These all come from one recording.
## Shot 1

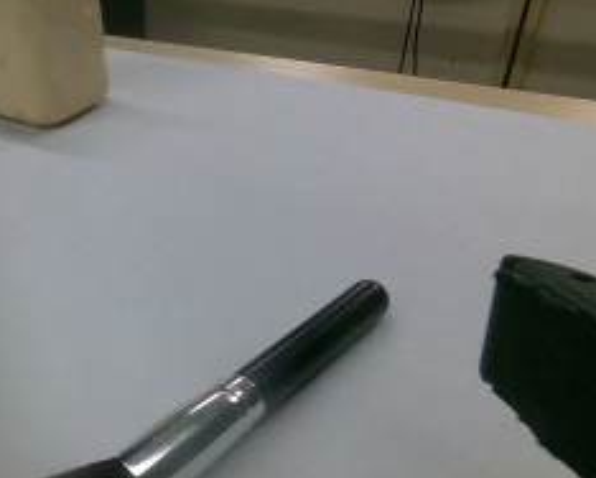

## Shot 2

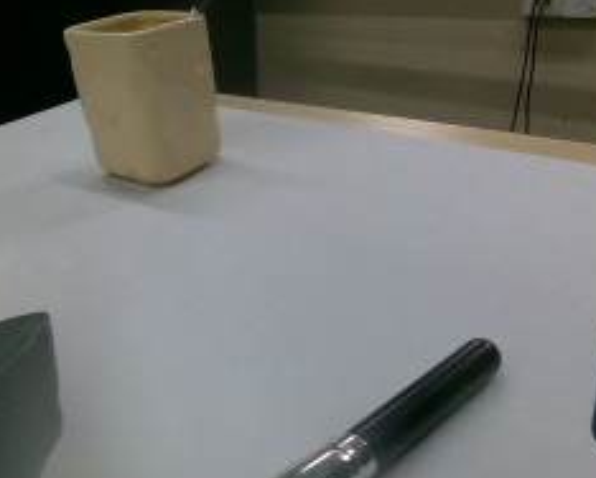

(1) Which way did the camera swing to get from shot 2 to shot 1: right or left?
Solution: Right.
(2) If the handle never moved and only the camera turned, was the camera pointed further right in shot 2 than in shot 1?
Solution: No.
